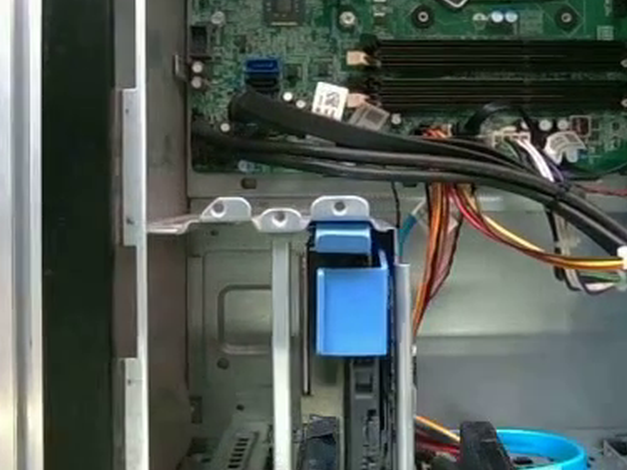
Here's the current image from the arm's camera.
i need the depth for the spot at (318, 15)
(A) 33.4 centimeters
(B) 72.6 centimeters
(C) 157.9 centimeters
(A)

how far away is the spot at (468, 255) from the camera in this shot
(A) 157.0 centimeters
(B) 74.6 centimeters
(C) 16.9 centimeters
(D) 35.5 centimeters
(D)

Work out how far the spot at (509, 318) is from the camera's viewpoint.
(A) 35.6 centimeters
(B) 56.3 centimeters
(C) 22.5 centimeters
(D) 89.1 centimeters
(A)

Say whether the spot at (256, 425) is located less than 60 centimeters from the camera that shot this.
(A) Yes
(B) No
(A)

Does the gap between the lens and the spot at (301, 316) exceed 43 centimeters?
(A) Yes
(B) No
(B)

